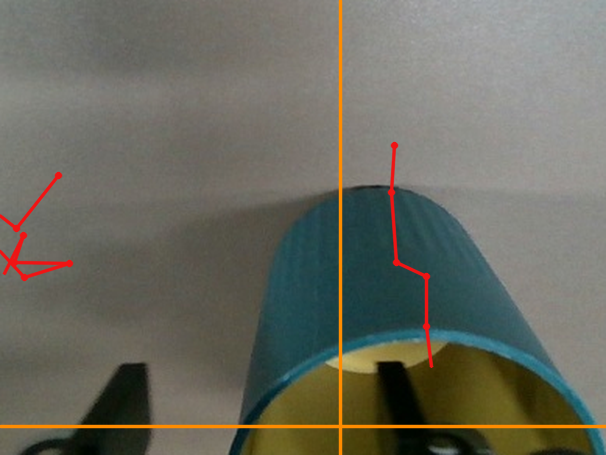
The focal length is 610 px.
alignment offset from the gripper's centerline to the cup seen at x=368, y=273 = 26 mm to the right; 36 mm up.
